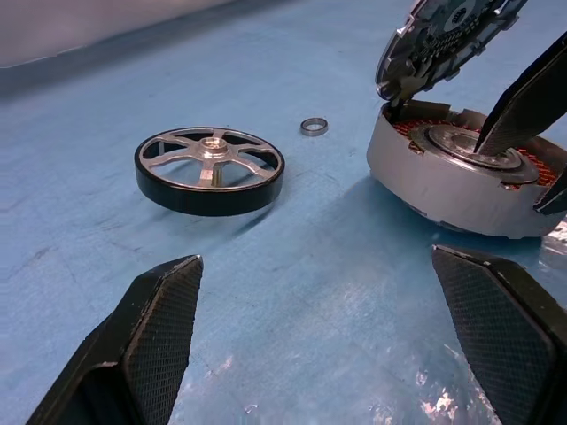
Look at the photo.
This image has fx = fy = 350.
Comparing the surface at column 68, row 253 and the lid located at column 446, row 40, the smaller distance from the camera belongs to the lid located at column 446, row 40.
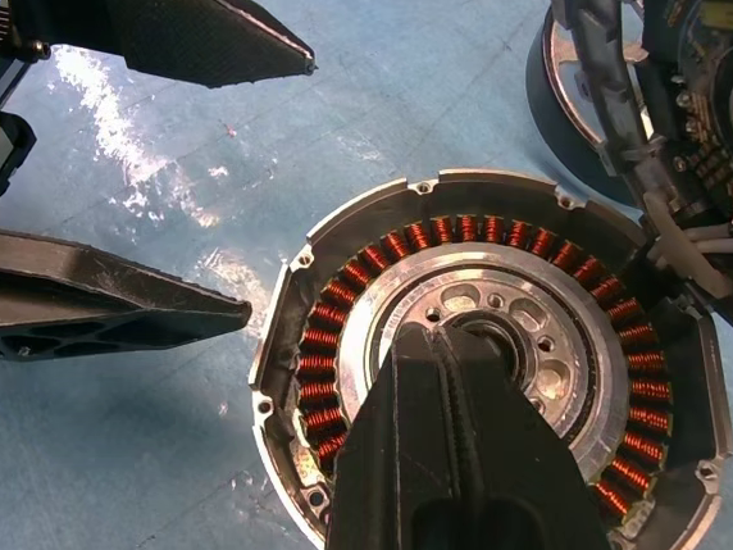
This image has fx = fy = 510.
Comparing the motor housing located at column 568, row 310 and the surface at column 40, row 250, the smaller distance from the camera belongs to the surface at column 40, row 250.
